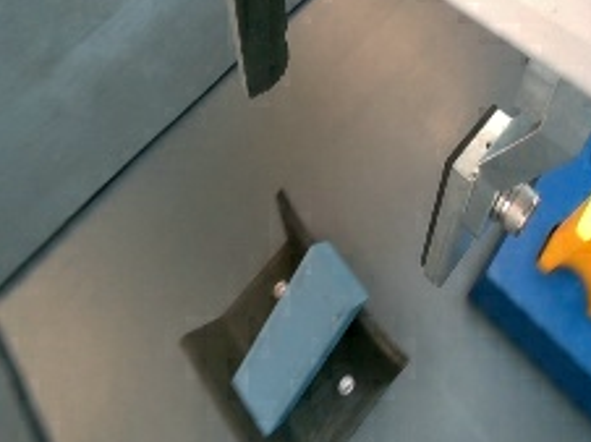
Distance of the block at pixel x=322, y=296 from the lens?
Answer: Approximately 25.3 centimetres.
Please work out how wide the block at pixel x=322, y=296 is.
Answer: Around 4.4 centimetres, I'd say.
